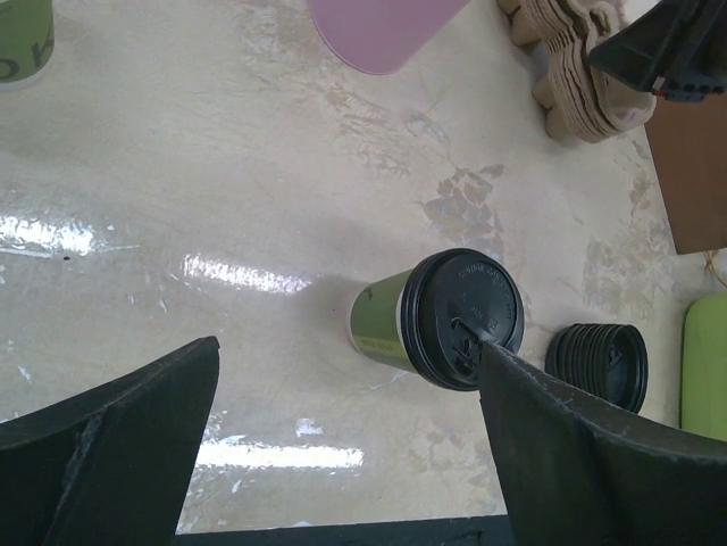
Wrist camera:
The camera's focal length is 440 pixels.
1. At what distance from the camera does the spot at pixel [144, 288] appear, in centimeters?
28.7cm
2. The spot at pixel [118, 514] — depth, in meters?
0.088m
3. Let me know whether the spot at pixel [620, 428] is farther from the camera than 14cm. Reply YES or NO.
NO
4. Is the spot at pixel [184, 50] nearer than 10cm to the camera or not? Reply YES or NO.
NO
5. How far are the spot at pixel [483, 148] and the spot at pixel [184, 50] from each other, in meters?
0.282m
